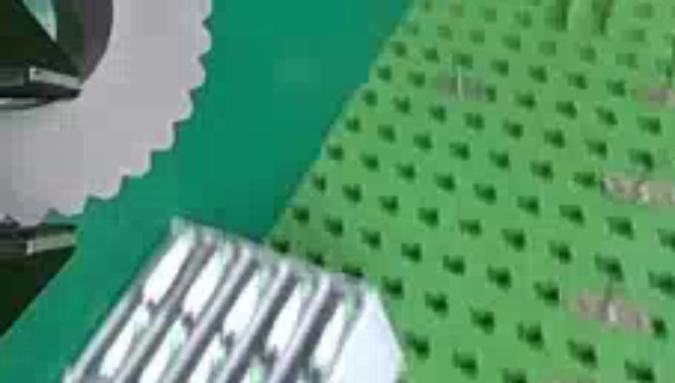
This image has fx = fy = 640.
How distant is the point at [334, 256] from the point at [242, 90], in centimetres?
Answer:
21.5 centimetres
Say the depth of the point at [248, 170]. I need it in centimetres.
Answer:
70.9 centimetres
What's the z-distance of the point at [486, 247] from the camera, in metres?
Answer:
0.698 metres
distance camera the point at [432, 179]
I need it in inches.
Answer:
30.2 inches
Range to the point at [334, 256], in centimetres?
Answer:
73.6 centimetres
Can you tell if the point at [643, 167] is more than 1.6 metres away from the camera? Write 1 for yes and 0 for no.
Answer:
0
